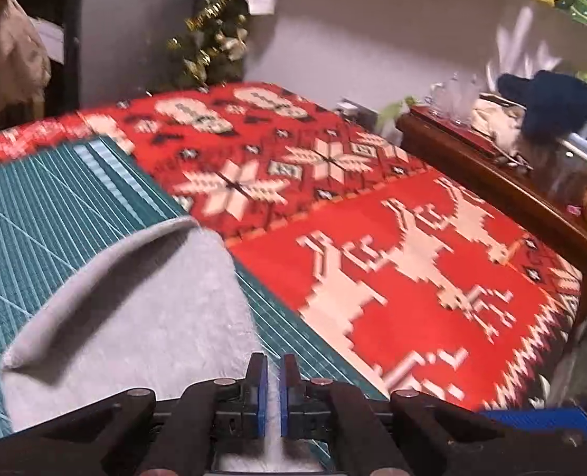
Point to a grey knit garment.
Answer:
(150, 306)

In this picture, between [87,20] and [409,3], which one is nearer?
[409,3]

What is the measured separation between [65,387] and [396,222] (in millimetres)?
294

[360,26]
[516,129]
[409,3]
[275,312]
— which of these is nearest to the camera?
[275,312]

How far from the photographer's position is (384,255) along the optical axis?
0.998 ft

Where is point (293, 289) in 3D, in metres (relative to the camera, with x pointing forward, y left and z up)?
(0.255, 0.000, -0.033)

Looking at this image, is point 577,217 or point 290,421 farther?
point 577,217

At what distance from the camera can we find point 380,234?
1.072ft

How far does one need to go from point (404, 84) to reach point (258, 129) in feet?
2.488

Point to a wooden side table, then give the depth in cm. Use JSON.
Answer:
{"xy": [514, 180], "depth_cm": 57.9}

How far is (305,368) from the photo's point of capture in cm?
20.3

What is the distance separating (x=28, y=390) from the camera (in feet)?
0.413

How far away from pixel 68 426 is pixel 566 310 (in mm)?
380

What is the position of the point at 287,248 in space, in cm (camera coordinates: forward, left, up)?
(28.9, 0.4, -0.7)

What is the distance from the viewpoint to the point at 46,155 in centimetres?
33.4

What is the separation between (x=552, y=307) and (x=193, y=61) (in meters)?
1.480

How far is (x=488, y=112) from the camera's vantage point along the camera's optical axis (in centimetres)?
68.2

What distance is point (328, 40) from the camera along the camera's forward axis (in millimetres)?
1186

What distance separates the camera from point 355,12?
1.061 m
